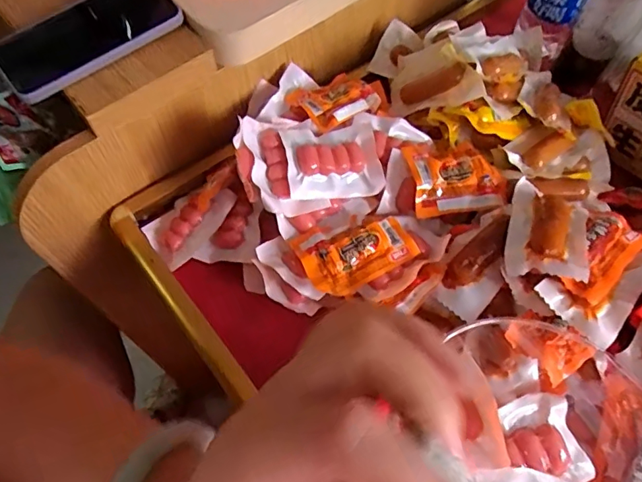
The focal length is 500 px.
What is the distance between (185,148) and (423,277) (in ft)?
0.875

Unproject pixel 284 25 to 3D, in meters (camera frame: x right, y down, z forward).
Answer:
(-0.034, -0.199, 0.460)

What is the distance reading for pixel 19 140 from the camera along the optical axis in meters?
0.431

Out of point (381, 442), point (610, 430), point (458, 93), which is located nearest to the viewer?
point (381, 442)

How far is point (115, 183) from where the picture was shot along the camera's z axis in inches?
18.38

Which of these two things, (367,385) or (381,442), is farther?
(367,385)

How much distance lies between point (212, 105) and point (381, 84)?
190 millimetres

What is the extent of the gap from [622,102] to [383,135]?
0.253 meters

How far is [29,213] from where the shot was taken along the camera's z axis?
418 mm

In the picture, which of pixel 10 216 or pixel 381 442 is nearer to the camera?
pixel 381 442

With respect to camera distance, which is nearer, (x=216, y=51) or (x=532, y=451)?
(x=532, y=451)

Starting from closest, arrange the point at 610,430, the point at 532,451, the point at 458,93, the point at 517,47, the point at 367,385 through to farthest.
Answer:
1. the point at 367,385
2. the point at 532,451
3. the point at 610,430
4. the point at 458,93
5. the point at 517,47

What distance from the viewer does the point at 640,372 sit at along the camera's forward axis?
0.386m

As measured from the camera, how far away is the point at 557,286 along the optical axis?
376 millimetres

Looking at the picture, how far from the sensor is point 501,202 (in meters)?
0.447

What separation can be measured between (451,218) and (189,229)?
0.248m

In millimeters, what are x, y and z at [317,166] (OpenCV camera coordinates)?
(-3, -65, 434)

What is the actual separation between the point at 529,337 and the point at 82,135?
39.1cm

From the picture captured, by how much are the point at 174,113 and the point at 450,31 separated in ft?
1.031

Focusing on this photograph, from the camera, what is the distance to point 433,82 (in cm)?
49.8

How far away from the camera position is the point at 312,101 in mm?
485

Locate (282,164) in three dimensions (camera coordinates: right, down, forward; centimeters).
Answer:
(-3.4, -6.7, 43.6)

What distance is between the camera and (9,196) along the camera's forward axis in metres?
0.451
